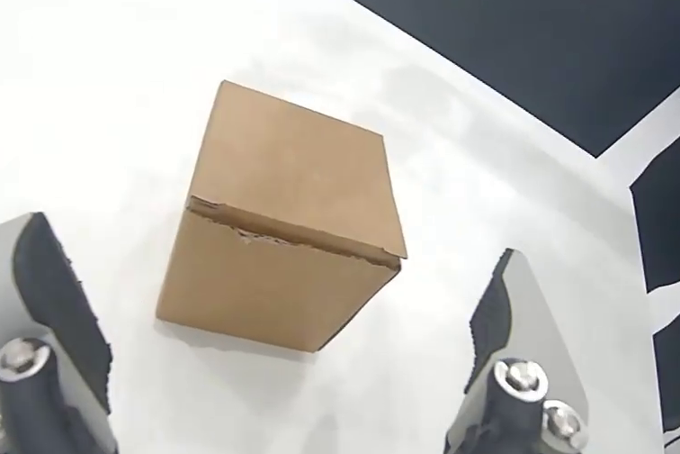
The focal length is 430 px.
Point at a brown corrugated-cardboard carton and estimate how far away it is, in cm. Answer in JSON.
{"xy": [290, 237], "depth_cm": 15.7}
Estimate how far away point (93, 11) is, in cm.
33.5
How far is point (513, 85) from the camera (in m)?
0.976
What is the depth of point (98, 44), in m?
0.314
